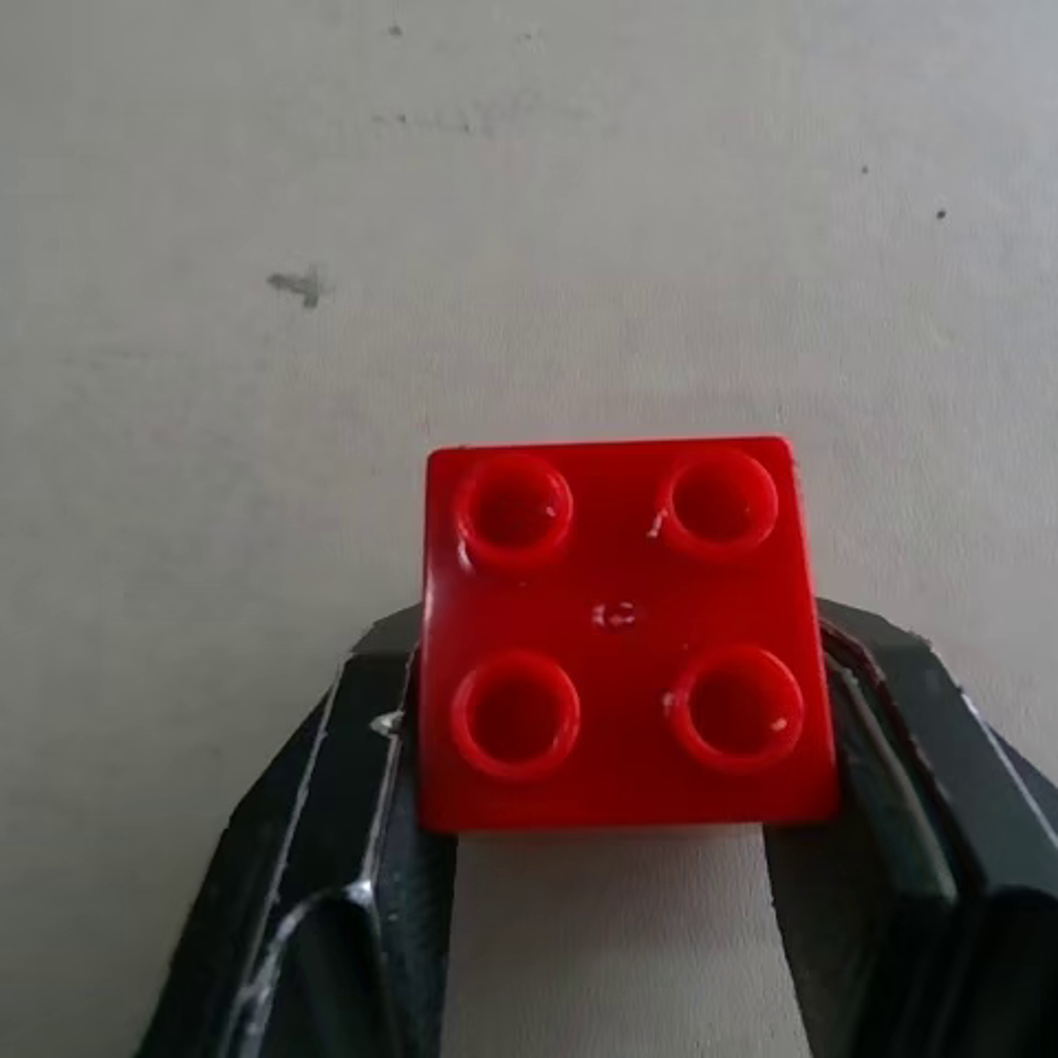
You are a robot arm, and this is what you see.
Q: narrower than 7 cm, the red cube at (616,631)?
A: Yes.
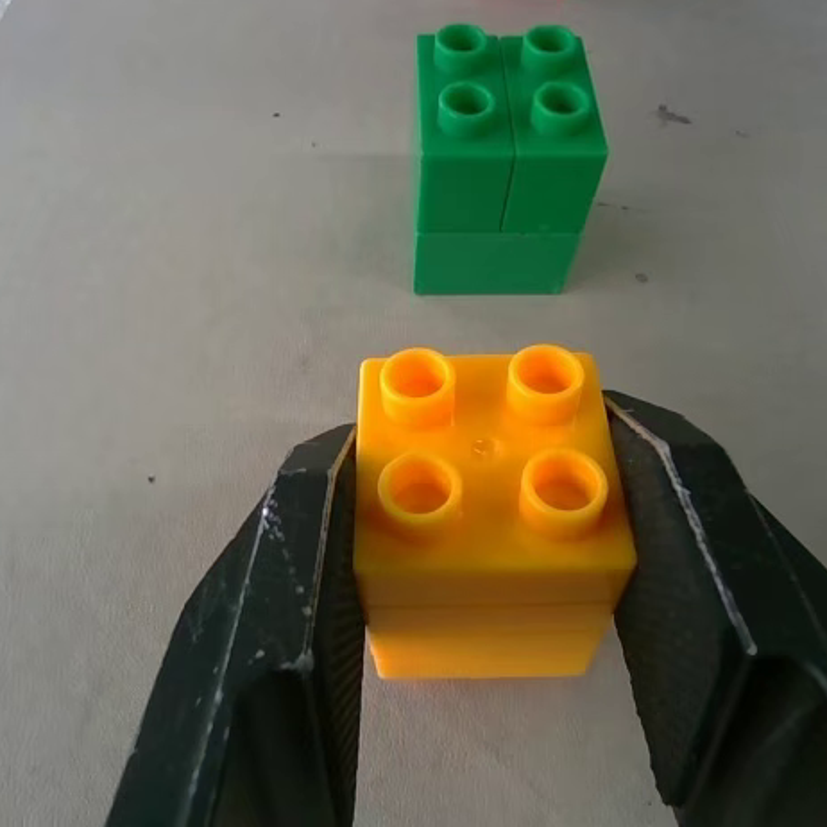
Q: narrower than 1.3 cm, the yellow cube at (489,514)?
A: No.
